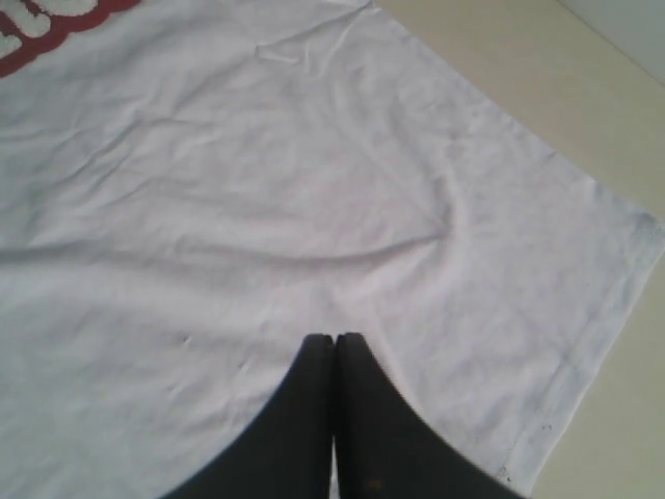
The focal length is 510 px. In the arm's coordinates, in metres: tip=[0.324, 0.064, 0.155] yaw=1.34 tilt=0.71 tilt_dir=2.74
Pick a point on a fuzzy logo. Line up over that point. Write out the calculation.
Fuzzy logo: pixel (35, 26)
Spot straight below the gripper: (282, 391)
Gap right in the image ≈ -0.160 m
Gap up in the image ≈ 0.212 m
Image right, in the arm's axes = (cos(yaw), sin(yaw)) = (cos(1.34), sin(1.34)) = (0.229, 0.973)
Image up, in the arm's axes = (-sin(yaw), cos(yaw)) = (-0.973, 0.229)
Move = gap right × image right + gap up × image up = -0.160 × (0.229, 0.973) + 0.212 × (-0.973, 0.229) = (-0.243, -0.107) m
New position = tip + move = (0.324, 0.064) + (-0.243, -0.107) = (0.081, -0.043) m
Length of the move = √((-0.243)² + (-0.107)²) = 0.266 m
Lined up before the move (within 0.02 m)? 0.266 ≥ 0.02, so no
